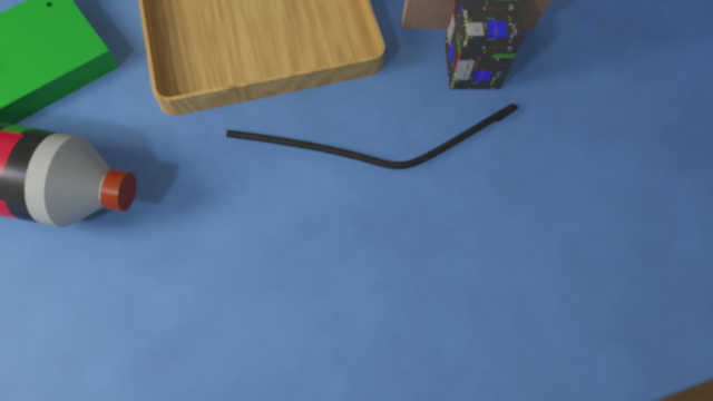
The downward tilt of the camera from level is 67°.
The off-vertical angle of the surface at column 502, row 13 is 90°.
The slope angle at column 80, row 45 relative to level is 0°.
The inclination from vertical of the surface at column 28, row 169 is 75°.
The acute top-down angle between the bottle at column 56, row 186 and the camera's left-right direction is 10°.
